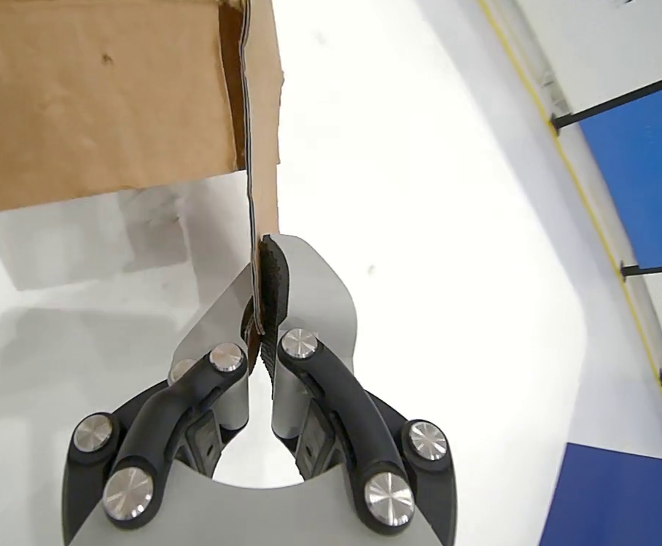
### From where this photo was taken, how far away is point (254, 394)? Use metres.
I'd say 0.17 m.

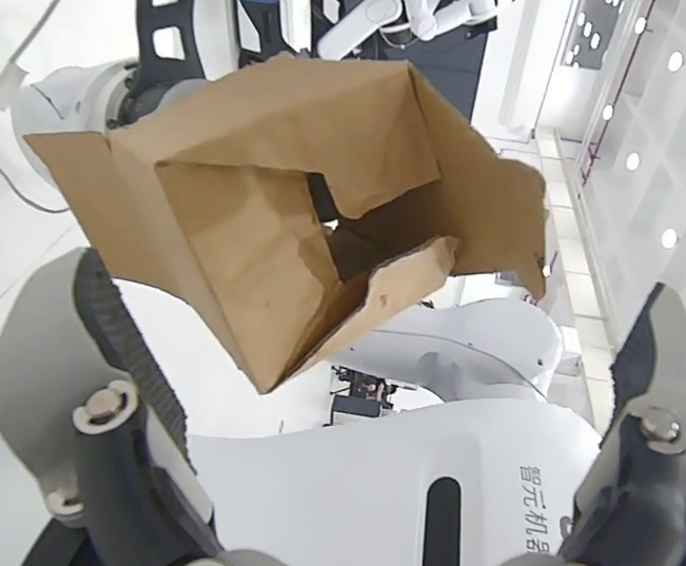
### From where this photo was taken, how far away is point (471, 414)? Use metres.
I'd say 0.38 m.

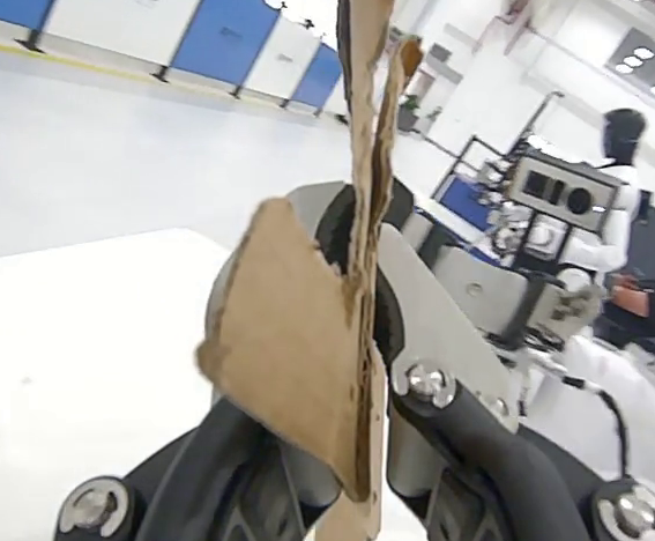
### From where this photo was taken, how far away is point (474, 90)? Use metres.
I'd say 6.95 m.

